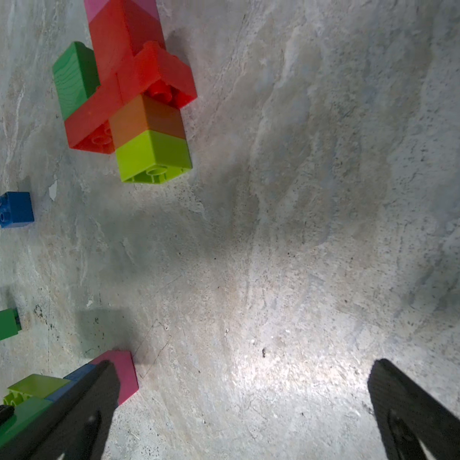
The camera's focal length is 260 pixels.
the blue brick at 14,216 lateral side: left
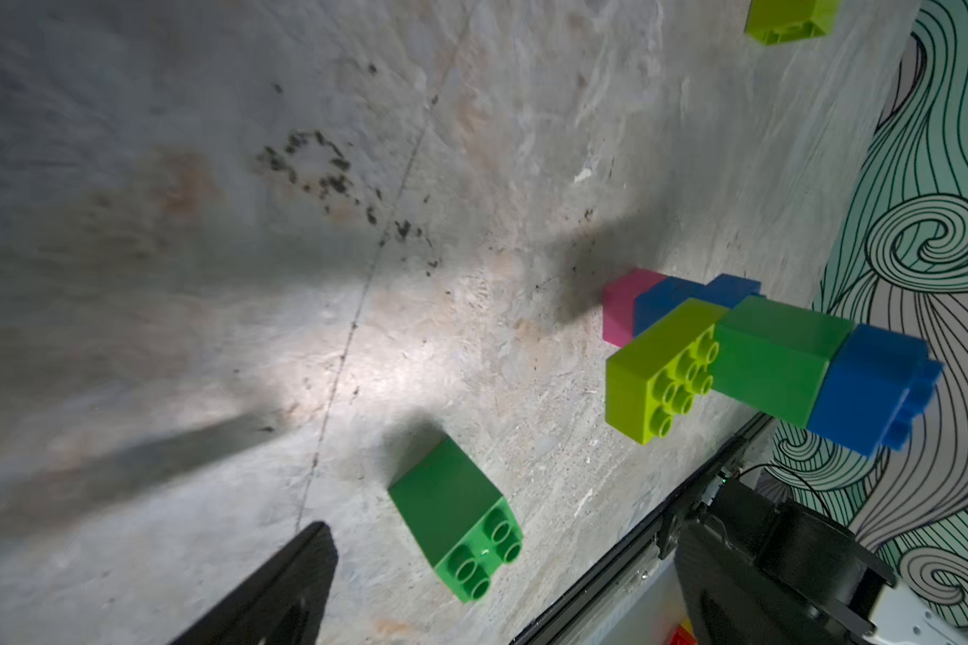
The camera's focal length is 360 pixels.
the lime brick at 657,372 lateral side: right
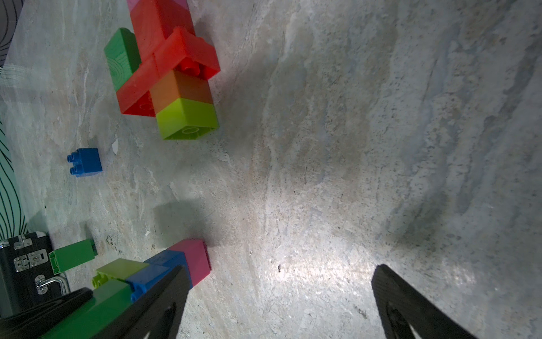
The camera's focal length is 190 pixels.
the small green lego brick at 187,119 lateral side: left
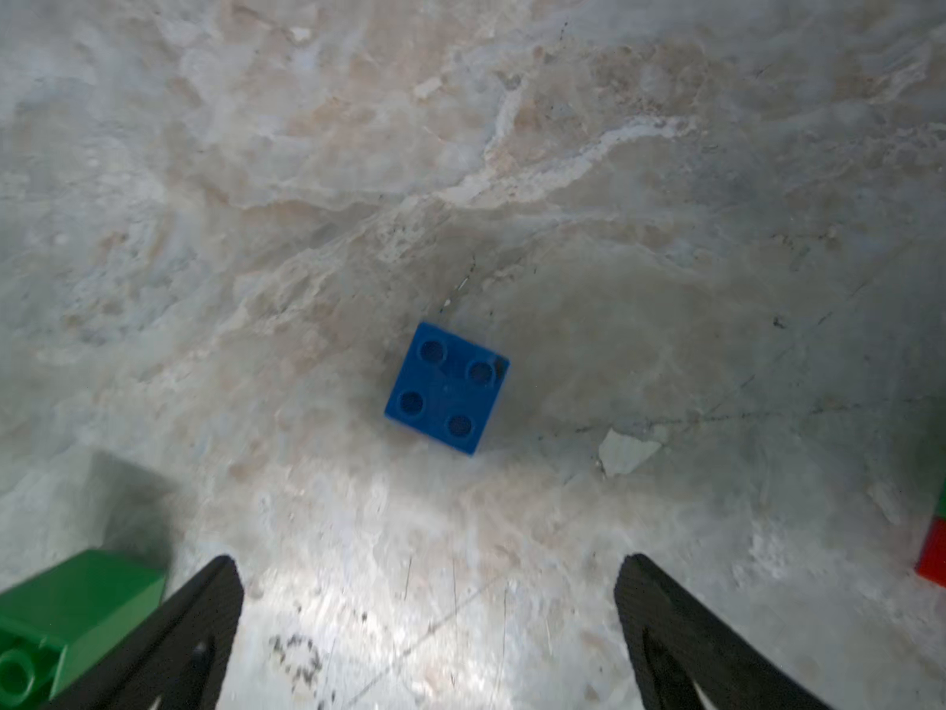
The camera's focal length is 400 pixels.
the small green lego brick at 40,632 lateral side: left
